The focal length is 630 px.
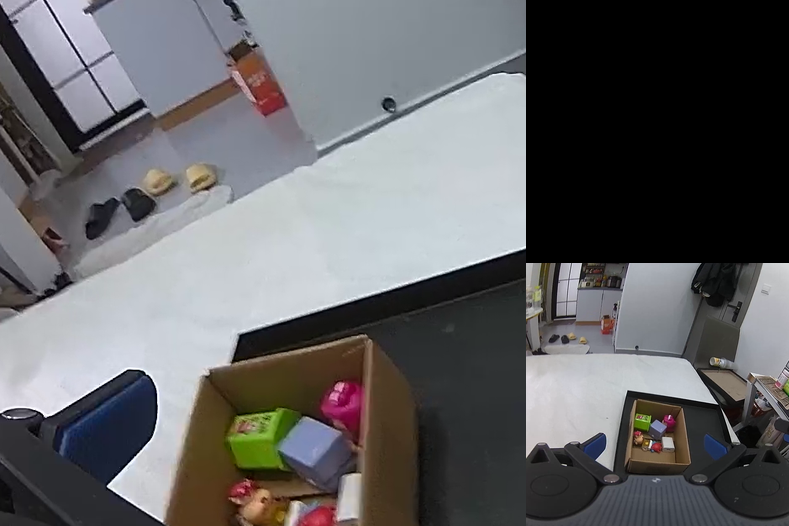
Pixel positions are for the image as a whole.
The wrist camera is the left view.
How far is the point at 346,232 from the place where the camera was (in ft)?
2.492

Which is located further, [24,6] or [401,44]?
[24,6]

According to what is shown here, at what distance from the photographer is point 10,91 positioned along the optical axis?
11.212 feet

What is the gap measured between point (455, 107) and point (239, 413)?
55.7cm

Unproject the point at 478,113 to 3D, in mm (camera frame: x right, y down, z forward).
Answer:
(291, -204, 802)

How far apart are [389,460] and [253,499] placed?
12.8 cm

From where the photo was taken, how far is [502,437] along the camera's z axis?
43.0cm

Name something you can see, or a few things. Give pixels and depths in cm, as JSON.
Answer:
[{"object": "box", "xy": [389, 428], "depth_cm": 42.1}]

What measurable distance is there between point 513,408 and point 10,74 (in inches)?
141.79

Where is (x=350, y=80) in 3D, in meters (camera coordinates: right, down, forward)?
(0.256, -0.551, 1.831)

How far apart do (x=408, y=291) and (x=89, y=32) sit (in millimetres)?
3218

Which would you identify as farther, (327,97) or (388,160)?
(327,97)

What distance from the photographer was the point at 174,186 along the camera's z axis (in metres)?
2.447

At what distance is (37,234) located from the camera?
2.296 metres

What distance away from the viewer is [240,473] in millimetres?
504

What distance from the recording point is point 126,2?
9.000 ft

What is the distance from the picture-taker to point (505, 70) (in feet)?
5.726

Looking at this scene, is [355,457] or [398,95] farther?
[398,95]
